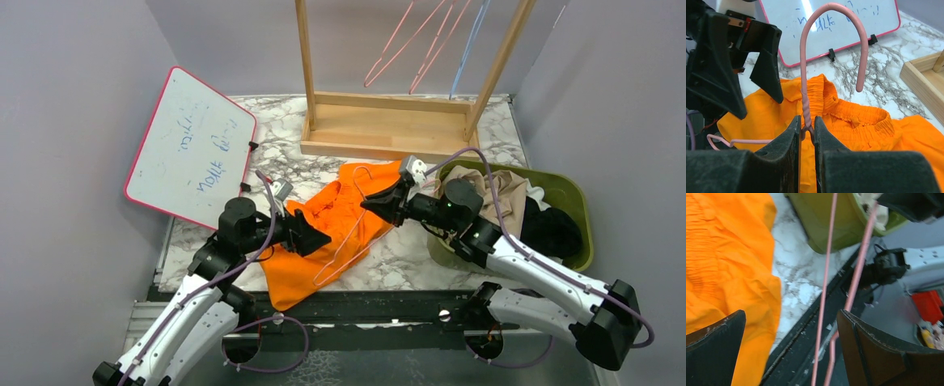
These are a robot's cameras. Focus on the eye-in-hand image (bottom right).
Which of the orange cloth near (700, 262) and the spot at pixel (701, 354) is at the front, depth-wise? the spot at pixel (701, 354)
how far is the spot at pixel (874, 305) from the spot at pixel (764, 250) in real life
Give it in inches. 17.3 inches
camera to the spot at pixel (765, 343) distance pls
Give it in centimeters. 27.3 centimeters
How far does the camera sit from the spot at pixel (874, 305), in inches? 24.1 inches
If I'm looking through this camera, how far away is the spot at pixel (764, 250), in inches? 12.2 inches
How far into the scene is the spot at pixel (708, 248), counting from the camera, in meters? 0.238 meters
